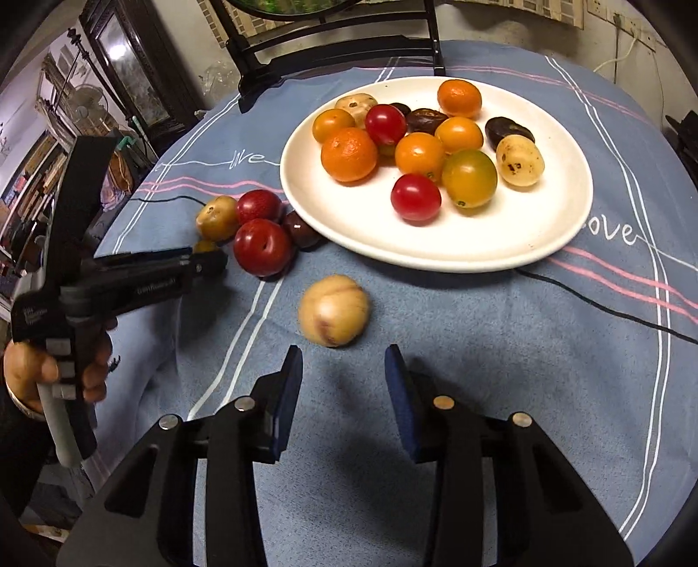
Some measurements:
The Euclidean distance from the pale yellow fruit @ (x=334, y=311) to the white plate @ (x=545, y=227) measures 0.144 metres.
In reality, the pale yellow fruit is 0.038 metres wide.
From the viewpoint of this photo, the white plate is 0.136 metres away.
